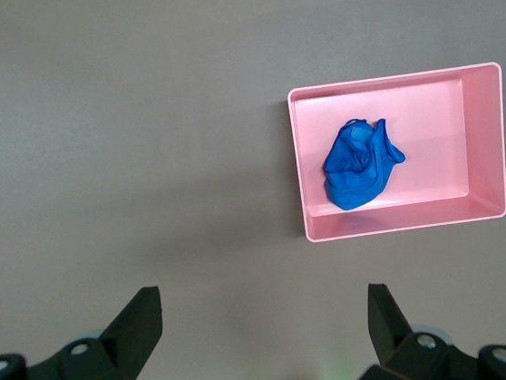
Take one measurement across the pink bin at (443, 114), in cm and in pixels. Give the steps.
True size ≈ 33.4 cm
Edges: (297, 166), (503, 139)
Size in the image = √((503 - 297)² + (166 - 139)²) = 208 px
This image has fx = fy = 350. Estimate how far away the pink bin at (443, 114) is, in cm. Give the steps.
Distance = focal length · true size / size in the image = 350 · 33.4 / 208 = 56.2 cm
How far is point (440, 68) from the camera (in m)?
0.61
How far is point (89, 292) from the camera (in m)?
0.68
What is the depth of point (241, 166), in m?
0.64
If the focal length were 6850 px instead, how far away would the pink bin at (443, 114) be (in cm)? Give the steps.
Distance = focal length · true size / size in the image = 6850 · 33.4 / 208 = 1100.0 cm
